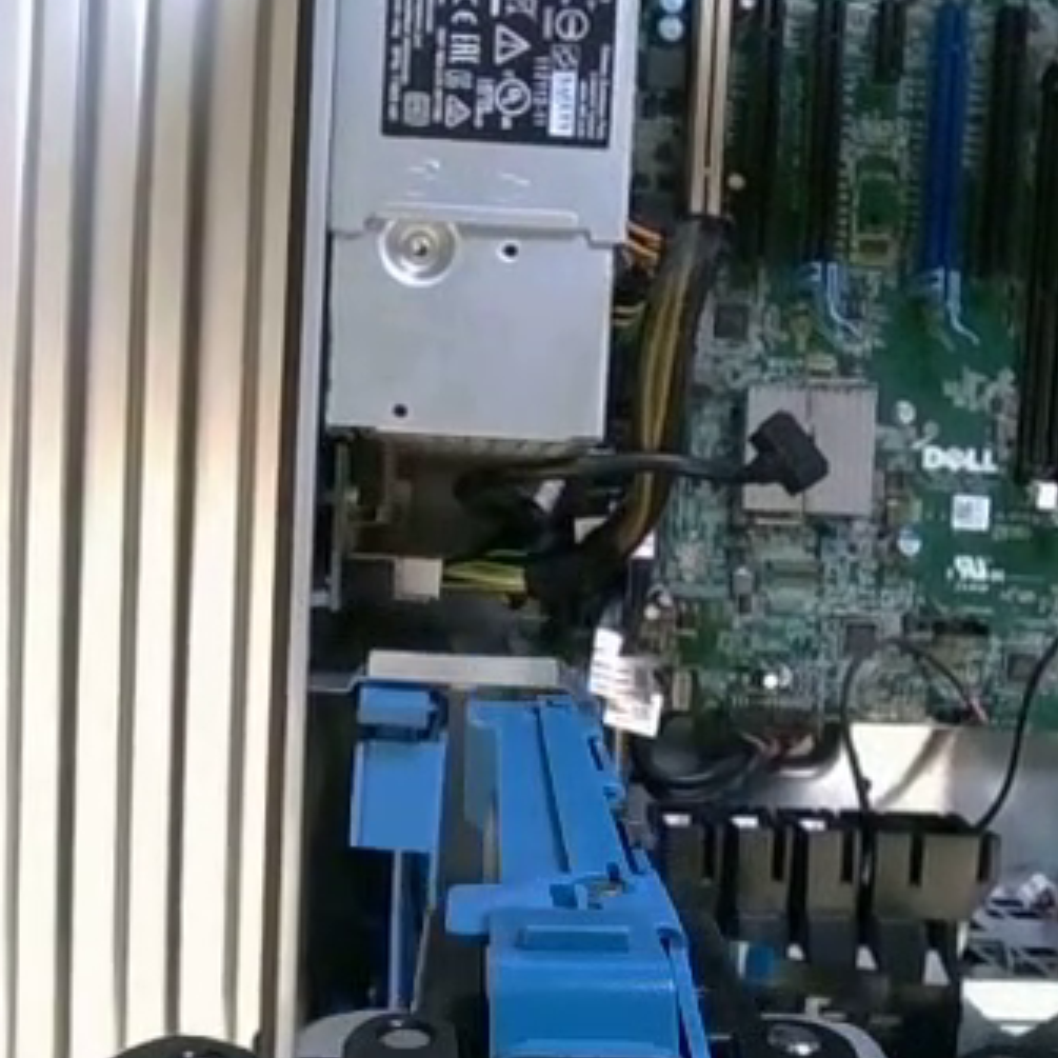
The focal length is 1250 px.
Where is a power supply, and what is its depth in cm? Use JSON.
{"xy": [478, 121], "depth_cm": 27.1}
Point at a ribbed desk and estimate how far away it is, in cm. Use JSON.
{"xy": [99, 468], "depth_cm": 44.4}
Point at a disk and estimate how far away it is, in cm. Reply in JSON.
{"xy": [576, 1012], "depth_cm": 11.2}
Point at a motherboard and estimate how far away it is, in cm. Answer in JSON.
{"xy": [1046, 307], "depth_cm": 42.5}
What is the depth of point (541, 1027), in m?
0.11
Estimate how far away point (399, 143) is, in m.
0.27
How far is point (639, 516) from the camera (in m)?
0.35
